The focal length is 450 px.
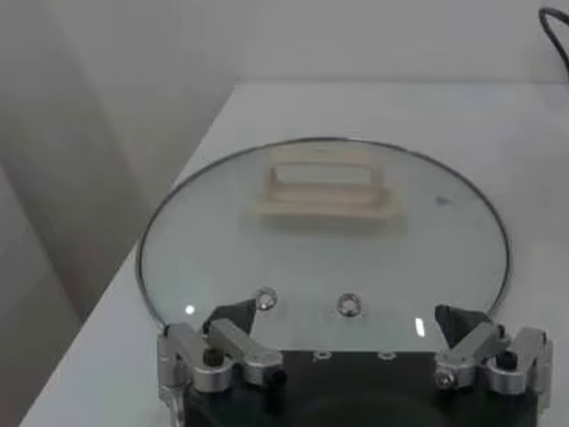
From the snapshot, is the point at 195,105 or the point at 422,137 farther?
the point at 195,105

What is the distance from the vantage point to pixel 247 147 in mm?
476

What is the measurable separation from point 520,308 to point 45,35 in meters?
0.673

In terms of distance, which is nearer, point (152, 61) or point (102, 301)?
point (102, 301)

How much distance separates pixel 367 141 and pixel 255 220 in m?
0.165

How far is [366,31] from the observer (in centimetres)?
56.1

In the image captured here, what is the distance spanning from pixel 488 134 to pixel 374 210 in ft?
0.733

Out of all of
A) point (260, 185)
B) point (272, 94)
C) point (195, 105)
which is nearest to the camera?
point (260, 185)

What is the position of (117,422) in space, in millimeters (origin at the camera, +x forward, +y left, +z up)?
(243, 88, -110)

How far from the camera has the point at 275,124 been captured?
517mm

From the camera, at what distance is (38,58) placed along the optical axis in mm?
659

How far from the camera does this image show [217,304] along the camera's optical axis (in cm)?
29.9

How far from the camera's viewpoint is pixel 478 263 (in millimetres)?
303

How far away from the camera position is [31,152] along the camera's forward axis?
757mm

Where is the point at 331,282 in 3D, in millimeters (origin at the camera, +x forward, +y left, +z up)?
(303, -32, -47)

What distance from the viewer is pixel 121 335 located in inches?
11.41

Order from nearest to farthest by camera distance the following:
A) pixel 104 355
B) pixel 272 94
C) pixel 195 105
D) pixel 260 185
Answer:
pixel 104 355, pixel 260 185, pixel 272 94, pixel 195 105

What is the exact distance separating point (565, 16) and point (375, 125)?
0.218m

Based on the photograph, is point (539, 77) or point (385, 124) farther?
point (539, 77)

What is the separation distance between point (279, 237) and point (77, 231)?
62.4 cm

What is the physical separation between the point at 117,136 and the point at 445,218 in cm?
54.6

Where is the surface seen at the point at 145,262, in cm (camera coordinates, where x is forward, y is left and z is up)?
(33.8, 10.1, -3.6)

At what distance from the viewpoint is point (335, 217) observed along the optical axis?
0.354 metres
